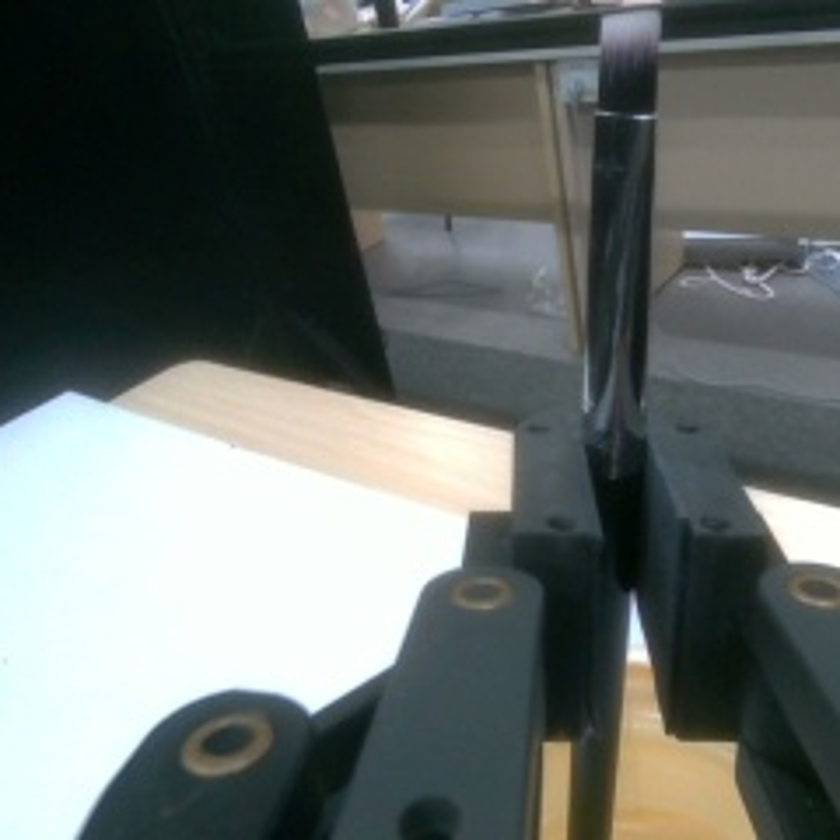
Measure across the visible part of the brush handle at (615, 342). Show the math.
Real span ≈ 4.3 cm
Endpoints: (611, 478), (624, 117)
Span in the image = sqrt((624 - 611)^2 + (478 - 117)^2) = 361 px
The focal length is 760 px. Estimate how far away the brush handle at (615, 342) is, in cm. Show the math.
Depth = focal length * real span / span in the image = 760 * 4.3 / 361 = 9.1 cm
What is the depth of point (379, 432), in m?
0.493
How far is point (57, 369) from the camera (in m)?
1.255
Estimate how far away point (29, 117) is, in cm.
117.0
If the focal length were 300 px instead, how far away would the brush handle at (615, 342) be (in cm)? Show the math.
Depth = focal length * real span / span in the image = 300 * 4.3 / 361 = 3.6 cm
